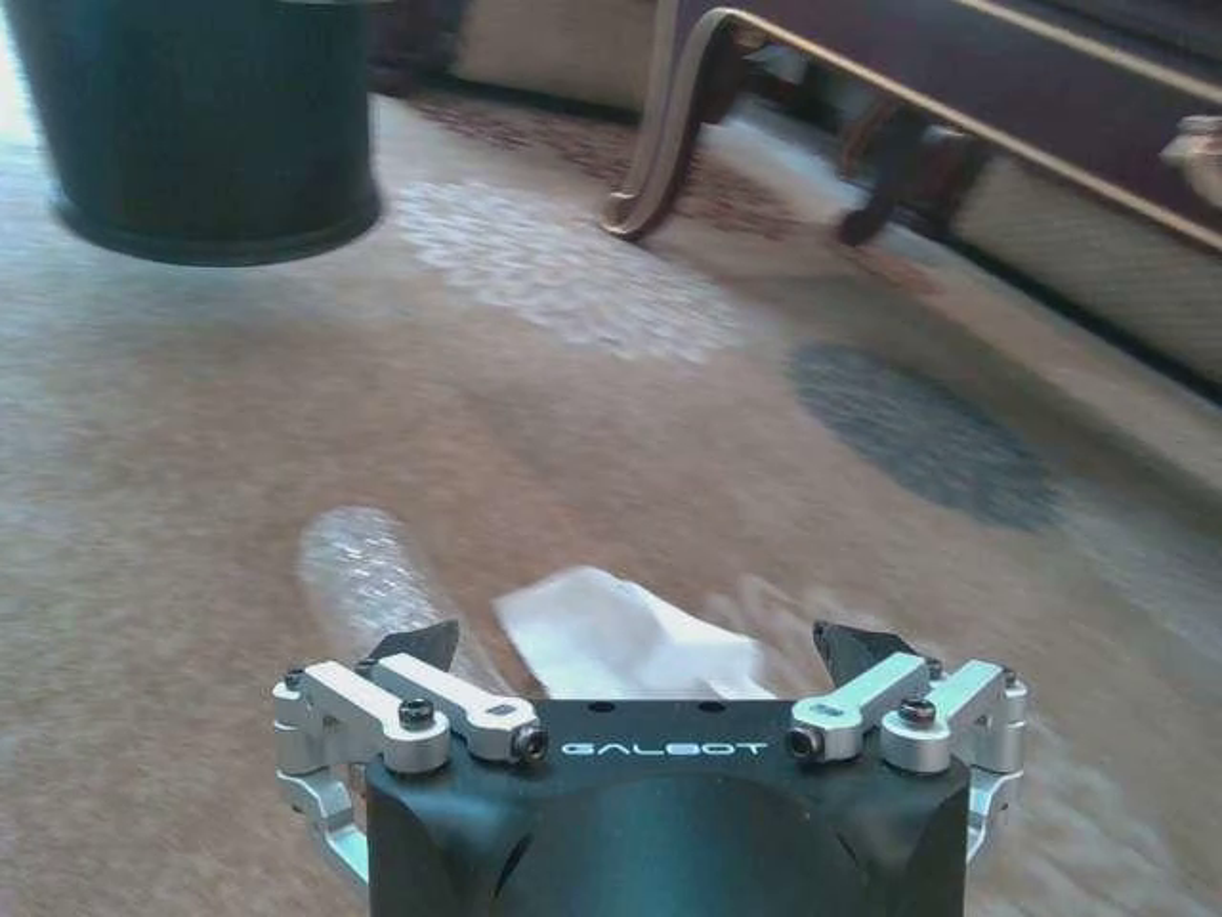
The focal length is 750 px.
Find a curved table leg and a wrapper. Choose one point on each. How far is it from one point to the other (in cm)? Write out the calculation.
Curved table leg: pixel (669, 134), depth ≈ 99.2 cm
Wrapper: pixel (621, 640), depth ≈ 44.5 cm
Difference across the image ≈ 55.0 cm
Depth difference = 99.2 - 44.5 = 54.7 cm
Distance = √(difference across the image² + depth difference²) = √(55.0² + 54.7²) = 77.6 cm
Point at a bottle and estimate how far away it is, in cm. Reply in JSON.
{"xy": [373, 575], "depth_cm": 38.4}
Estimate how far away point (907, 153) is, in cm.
146.8
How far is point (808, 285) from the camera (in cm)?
122.9
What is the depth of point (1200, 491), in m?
1.12
